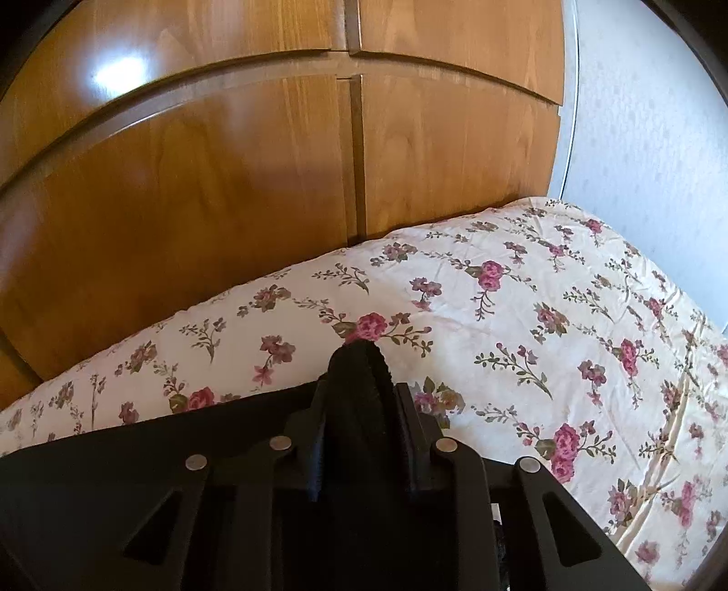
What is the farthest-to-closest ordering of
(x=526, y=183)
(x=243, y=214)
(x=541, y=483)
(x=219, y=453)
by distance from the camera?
(x=526, y=183) → (x=243, y=214) → (x=219, y=453) → (x=541, y=483)

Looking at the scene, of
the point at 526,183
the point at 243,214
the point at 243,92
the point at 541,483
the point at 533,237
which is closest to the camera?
the point at 541,483

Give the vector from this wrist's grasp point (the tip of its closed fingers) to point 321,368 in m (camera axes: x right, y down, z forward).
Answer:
(-0.020, -0.009, 0.004)

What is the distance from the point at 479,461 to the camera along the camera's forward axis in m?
0.067

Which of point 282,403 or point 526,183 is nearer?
point 282,403

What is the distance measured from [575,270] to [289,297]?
0.229 metres

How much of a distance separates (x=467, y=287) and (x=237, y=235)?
0.559 ft

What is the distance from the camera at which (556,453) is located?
9.3 centimetres

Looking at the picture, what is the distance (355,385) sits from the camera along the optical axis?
109 millimetres

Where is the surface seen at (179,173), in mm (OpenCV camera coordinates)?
(-120, -93, 140)

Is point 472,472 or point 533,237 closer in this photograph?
point 472,472

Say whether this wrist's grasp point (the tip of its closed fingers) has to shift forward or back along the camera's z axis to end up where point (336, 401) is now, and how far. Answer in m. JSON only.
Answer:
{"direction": "back", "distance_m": 0.026}

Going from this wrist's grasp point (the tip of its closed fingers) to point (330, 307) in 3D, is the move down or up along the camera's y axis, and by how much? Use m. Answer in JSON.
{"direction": "up", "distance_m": 0.040}

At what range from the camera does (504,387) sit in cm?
12.1

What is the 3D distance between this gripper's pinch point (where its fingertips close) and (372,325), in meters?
0.039

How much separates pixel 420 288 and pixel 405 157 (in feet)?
0.439

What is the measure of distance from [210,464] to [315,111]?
21.4 centimetres

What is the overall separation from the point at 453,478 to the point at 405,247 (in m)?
0.178

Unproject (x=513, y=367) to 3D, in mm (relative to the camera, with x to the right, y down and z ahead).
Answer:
(81, 29, 129)

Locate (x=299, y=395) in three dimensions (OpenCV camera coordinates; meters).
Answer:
(-0.026, 0.036, 0.115)

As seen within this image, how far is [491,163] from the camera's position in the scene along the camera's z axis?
0.278 meters

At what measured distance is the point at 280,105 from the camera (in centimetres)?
14.6

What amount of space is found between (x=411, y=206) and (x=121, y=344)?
0.288 m

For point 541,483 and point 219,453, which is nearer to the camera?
point 541,483

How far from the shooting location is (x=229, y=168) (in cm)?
15.8

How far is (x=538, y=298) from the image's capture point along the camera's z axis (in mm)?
163

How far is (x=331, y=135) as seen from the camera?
180 mm
